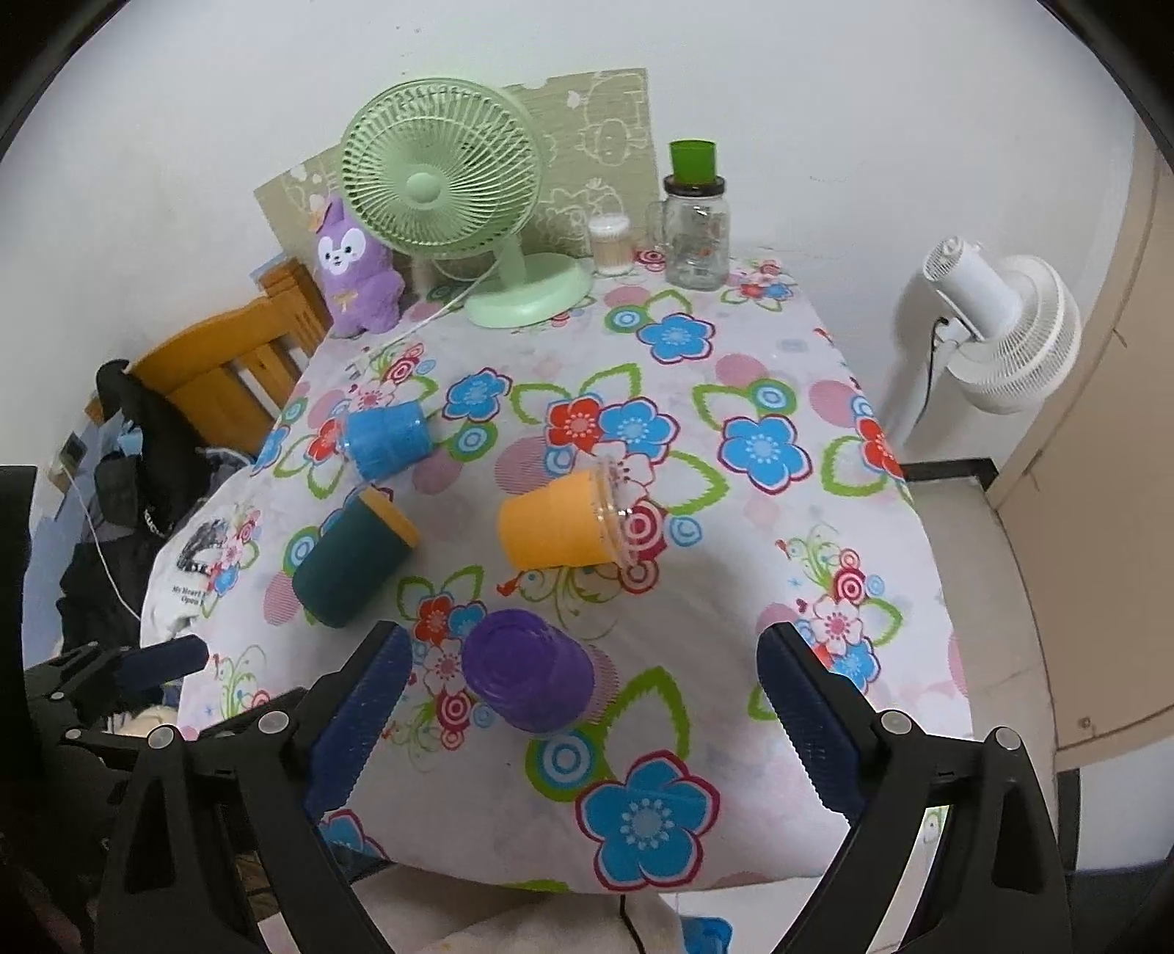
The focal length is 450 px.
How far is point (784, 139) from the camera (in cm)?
42.7
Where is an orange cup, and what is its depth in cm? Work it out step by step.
Position in the image: (562, 529)
Endpoints: (498, 537), (620, 512)
Size in the image = √((620 − 498)² + (537 − 512)²) = 125 px
Actual size ≈ 8.4 cm
Distance from the camera = focal length × actual size ÷ size in the image = 450 × 8.4 ÷ 125 = 30.2 cm
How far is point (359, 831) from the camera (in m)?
0.233
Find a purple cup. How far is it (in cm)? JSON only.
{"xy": [527, 672], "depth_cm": 21.3}
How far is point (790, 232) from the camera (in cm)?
55.2
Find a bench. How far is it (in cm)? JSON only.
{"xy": [232, 340], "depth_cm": 62.3}
